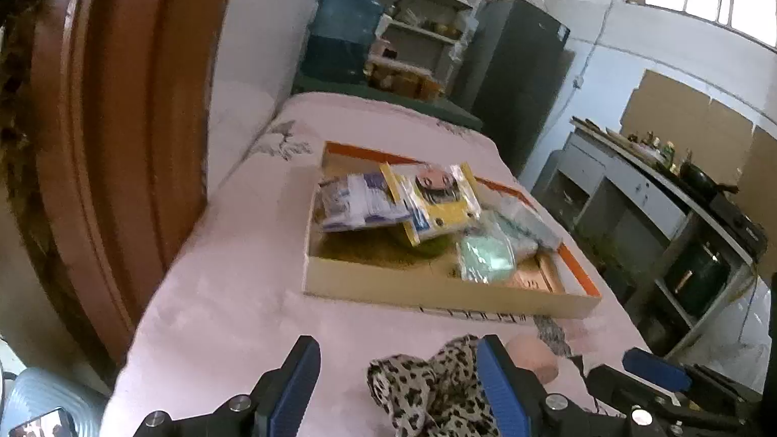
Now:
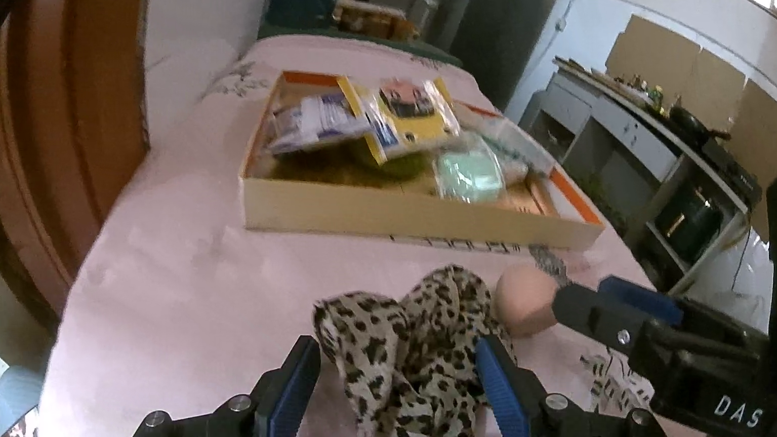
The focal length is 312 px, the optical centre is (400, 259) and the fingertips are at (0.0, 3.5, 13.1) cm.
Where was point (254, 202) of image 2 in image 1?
[314, 275]
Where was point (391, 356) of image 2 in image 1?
[425, 401]
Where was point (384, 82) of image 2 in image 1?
[419, 170]
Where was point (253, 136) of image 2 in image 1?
[310, 214]
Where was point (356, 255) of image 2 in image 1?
[393, 323]
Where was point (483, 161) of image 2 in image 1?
[498, 245]
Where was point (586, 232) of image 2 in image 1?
[587, 302]
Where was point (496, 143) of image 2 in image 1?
[511, 222]
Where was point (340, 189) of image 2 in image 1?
[385, 270]
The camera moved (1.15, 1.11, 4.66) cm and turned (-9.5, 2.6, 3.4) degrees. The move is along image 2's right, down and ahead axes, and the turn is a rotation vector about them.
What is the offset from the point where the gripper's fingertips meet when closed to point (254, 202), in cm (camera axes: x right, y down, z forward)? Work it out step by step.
Same point in image 1: (314, 275)
Lens distortion: too large to triangulate
Estimated depth: about 15.0 cm
Right of the camera: about -7.7 cm
Down from the camera: about -3.0 cm
From the fingertips = (right, down, depth) - fingertips = (-7.7, -3.0, 15.0) - (0.0, 3.5, 13.1) = (-7.7, -6.5, 1.9) cm
Between the fingers? no
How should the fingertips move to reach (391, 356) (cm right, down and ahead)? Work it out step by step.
Same point in image 1: (425, 401)
Lens distortion: too large to triangulate
Estimated depth: about 10.1 cm
Right of the camera = (x - centre x) * depth / focal length = (391 - 400) * 10.1 / 312 = -0.3 cm
Down from the camera = (y - centre y) * depth / focal length = (356 - 259) * 10.1 / 312 = 3.1 cm
From the fingertips = (right, down, depth) - fingertips = (-0.3, 3.1, 10.1) - (0.0, 3.5, 13.1) = (-0.3, -0.4, -3.0) cm
Between the fingers? maybe
